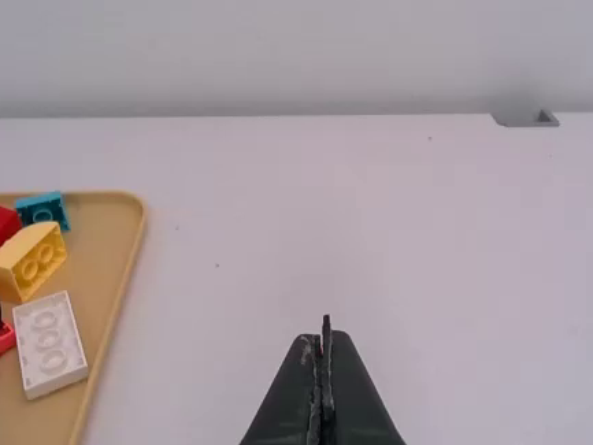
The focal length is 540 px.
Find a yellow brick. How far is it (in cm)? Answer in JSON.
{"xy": [29, 262], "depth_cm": 34.1}
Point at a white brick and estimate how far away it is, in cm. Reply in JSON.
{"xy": [49, 344], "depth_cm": 30.3}
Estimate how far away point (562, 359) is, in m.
0.32
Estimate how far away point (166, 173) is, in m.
0.47
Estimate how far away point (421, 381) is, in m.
0.30
